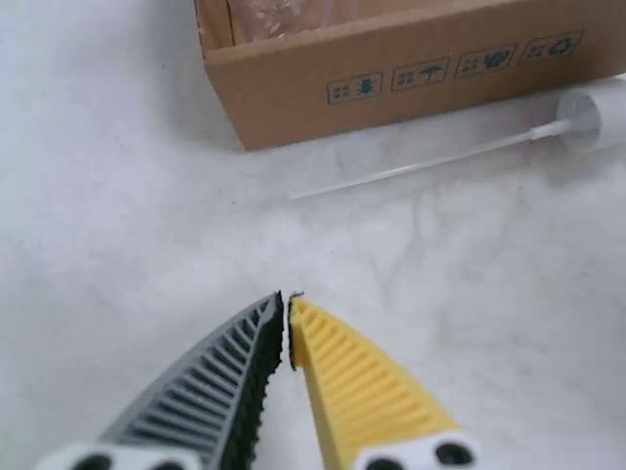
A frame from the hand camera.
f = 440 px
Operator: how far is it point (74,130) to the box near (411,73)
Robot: 0.197 m.
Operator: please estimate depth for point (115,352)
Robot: 0.222 m.
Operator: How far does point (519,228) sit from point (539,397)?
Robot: 0.079 m.
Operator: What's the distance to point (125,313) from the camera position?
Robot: 0.228 m.
